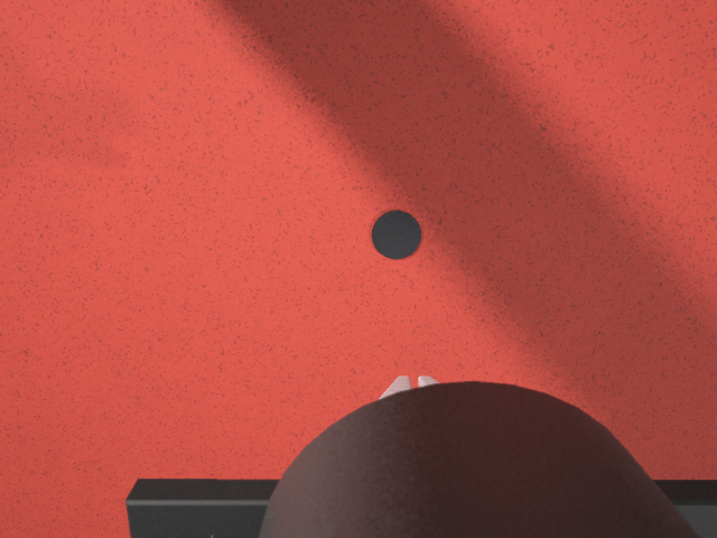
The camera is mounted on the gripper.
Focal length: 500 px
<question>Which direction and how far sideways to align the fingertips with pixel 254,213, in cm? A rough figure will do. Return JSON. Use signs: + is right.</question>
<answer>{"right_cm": -6}</answer>
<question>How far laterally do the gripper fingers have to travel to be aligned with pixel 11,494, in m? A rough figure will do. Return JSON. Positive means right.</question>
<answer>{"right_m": -0.21}</answer>
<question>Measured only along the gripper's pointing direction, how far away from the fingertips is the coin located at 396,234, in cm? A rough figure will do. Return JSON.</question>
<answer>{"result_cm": 11}</answer>
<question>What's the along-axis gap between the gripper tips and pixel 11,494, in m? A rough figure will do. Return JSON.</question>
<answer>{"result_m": 0.13}</answer>
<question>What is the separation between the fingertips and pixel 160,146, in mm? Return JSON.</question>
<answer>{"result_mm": 167}</answer>
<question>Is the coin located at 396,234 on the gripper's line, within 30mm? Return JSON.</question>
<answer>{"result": true}</answer>
